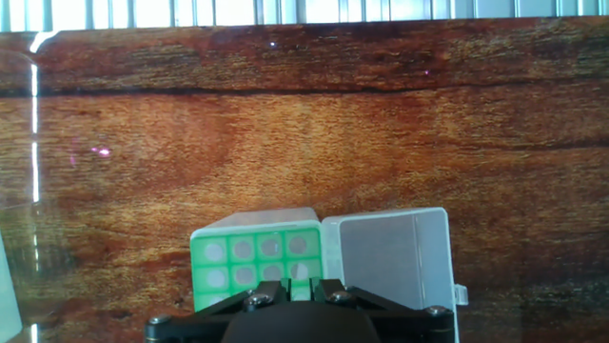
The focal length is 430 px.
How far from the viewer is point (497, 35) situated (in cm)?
40.7

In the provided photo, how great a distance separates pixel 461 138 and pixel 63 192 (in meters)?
0.380

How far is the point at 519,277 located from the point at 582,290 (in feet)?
0.203

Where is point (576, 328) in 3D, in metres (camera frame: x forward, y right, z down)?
(0.409, 0.255, 0.152)

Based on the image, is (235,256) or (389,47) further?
(389,47)

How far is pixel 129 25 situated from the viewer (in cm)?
40.8

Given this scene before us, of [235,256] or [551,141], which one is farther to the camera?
[551,141]

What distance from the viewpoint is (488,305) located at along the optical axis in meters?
0.409

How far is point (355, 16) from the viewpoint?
40.8 cm

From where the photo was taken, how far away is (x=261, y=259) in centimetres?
27.5

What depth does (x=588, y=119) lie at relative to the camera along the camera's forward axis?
1.336 ft

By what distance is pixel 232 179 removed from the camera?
40.9cm

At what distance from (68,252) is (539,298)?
0.449 m

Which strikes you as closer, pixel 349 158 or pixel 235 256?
pixel 235 256

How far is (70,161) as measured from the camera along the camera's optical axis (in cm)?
40.9

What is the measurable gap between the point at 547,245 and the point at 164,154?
37.3 cm

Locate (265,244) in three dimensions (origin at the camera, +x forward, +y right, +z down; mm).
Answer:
(275, -26, 49)

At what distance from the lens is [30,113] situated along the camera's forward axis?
1.340 feet

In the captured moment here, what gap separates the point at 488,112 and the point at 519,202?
89 millimetres

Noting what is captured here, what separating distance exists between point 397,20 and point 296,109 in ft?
0.415

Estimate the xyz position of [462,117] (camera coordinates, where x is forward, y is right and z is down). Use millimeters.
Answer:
(408, 147, -47)
